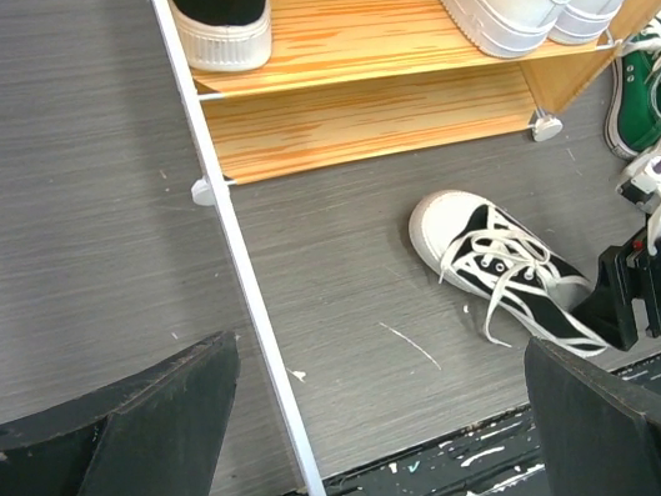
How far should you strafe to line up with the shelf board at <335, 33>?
4.2 cm left.
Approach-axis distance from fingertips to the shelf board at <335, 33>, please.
33.6 cm.
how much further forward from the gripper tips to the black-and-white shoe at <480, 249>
26.3 cm.
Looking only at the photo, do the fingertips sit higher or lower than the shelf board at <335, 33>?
Lower.
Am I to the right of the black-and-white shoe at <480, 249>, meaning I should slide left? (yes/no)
No.
